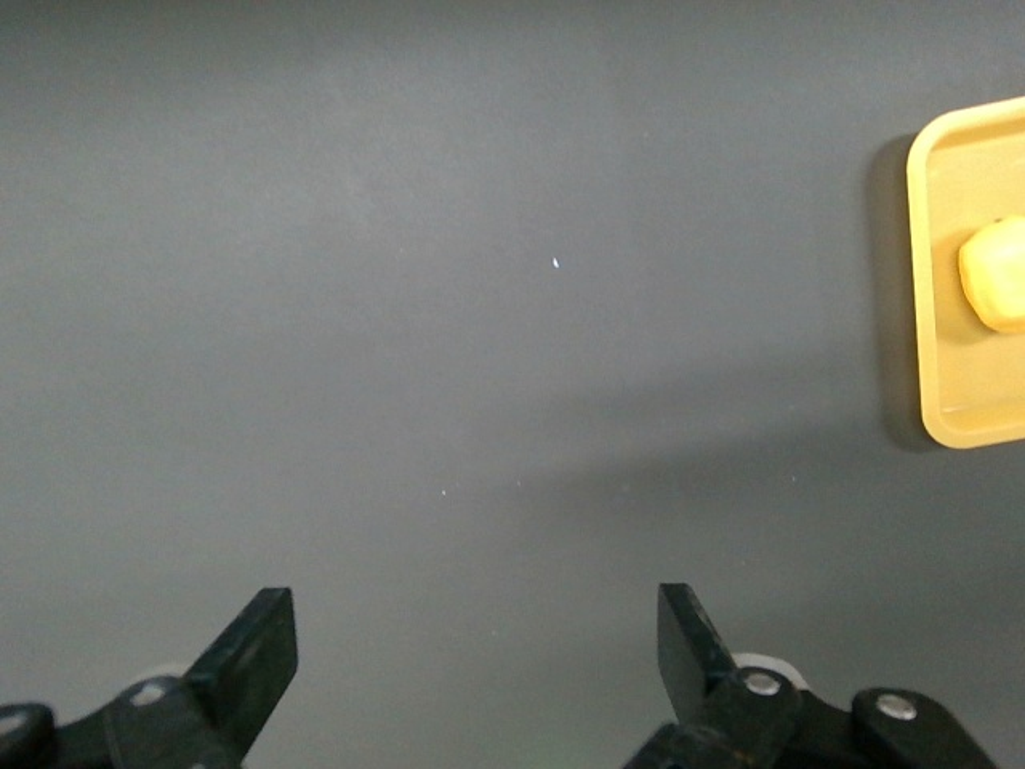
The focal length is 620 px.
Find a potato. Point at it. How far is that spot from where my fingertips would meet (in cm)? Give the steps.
Where the fingertips would meet: pixel (478, 626), depth ~ 16.4 cm
Potato: pixel (996, 277), depth ~ 46.6 cm
Forward = object depth - fingertip depth = 46.6 - 16.4 = 30.2 cm
Right of the fingertips ~ 37.3 cm
Down from the fingertips ~ -14.8 cm
Total distance = sqrt(forward**2 + right**2 + down**2) = sqrt(30.2**2 + 37.3**2 + (-14.8)**2) = 50.2 cm
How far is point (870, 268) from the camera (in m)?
0.51
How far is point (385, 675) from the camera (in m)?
0.60
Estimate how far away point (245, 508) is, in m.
0.56
